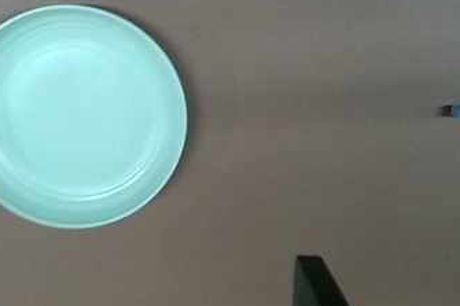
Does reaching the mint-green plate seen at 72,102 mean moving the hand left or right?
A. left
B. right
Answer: A. left
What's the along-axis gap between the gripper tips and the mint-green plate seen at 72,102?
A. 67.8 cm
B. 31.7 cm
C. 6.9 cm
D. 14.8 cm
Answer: B. 31.7 cm
